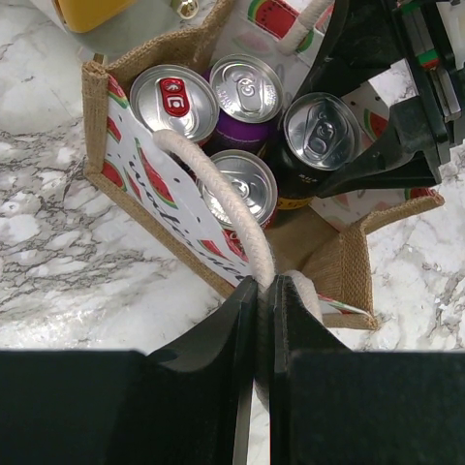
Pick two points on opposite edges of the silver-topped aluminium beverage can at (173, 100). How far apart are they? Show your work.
Real size ≈ 5.0 cm
Edge pixels: (132, 88), (218, 114)
Size in pixels = √((218 − 132)² + (114 − 88)²) = 90 px
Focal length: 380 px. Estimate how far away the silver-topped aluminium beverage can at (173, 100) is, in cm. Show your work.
Depth = focal length × real size / size in pixels = 380 × 5.0 / 90 = 21.1 cm
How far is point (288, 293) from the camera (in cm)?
12.0
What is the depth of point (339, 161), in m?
0.242
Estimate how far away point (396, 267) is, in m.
0.429
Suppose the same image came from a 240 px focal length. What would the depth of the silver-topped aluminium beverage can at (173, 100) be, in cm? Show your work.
Depth = focal length × real size / size in pixels = 240 × 5.0 / 90 = 13.3 cm
